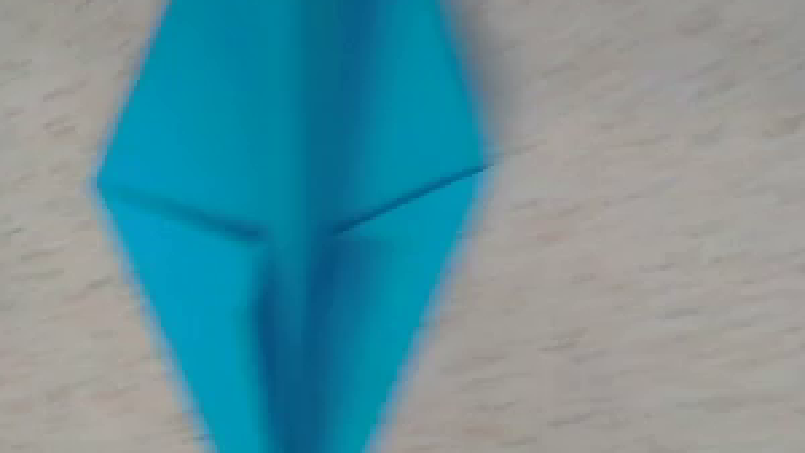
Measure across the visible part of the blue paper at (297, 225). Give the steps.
Physical size ≈ 9.7 cm
Opposite edges: (109, 147), (436, 283)
Apparent size = √((436 - 109)² + (283 - 147)²) = 354 px
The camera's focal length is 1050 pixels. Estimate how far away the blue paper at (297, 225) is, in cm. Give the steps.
Distance from the camera = focal length · physical size / apparent size = 1050 · 9.7 / 354 = 28.8 cm
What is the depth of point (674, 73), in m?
0.298
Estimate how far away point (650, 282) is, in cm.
28.9
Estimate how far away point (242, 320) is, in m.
0.275
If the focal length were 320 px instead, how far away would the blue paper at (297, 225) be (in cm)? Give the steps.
Distance from the camera = focal length · physical size / apparent size = 320 · 9.7 / 354 = 8.8 cm
